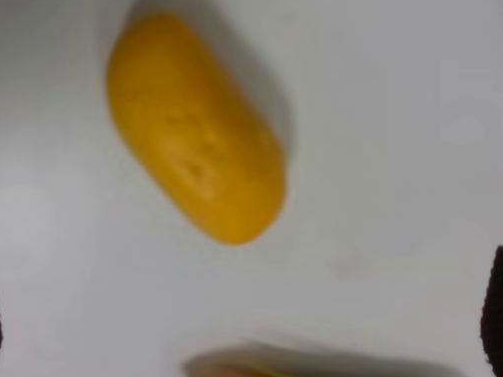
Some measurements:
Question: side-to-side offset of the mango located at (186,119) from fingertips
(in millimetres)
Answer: left: 23 mm

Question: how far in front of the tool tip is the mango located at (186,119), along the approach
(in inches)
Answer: about 5.1 in

